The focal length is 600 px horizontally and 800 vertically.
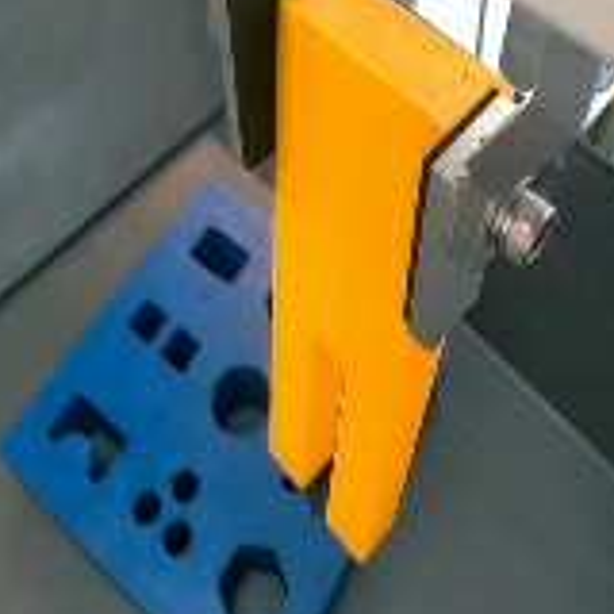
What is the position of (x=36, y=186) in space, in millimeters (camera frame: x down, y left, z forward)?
(-78, 234, 523)

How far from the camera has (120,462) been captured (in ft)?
1.317

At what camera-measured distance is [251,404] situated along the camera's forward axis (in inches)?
18.31

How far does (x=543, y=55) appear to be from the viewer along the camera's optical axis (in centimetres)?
9.3

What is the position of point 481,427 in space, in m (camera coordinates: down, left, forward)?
(0.071, -0.137, 0.465)

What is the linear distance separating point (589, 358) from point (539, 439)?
0.061 m

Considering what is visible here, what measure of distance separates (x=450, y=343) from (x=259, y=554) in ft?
0.689

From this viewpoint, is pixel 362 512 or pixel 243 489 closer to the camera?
pixel 362 512

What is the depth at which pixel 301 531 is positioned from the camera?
15.00 inches

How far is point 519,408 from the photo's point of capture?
472 millimetres

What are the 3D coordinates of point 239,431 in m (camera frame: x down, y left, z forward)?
(0.072, 0.051, 0.457)

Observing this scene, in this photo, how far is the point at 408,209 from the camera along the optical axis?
0.130 m

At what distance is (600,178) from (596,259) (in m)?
0.043

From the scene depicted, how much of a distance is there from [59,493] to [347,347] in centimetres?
29.2

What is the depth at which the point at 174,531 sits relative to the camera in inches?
15.34

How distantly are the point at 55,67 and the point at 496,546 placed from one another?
0.471 metres

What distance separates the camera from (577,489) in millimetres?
443

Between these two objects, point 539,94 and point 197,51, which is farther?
point 197,51

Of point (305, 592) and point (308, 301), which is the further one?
point (305, 592)

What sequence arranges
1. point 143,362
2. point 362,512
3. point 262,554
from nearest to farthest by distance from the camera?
point 362,512 < point 262,554 < point 143,362

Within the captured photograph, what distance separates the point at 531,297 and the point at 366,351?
0.326 metres

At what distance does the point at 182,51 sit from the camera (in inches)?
23.09

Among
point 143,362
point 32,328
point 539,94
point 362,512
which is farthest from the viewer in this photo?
point 32,328
